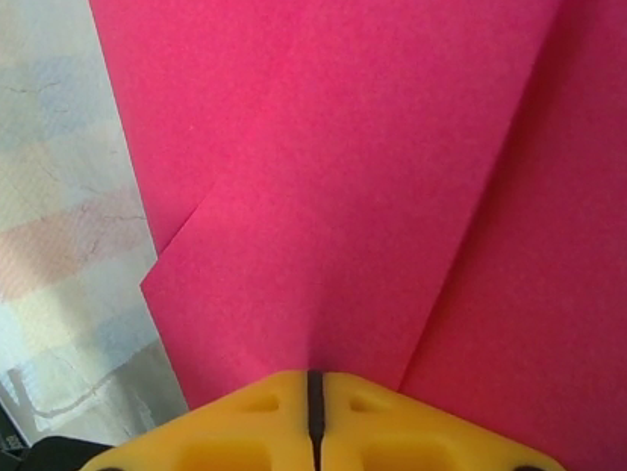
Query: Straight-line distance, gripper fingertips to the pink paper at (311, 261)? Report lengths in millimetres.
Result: 27mm.
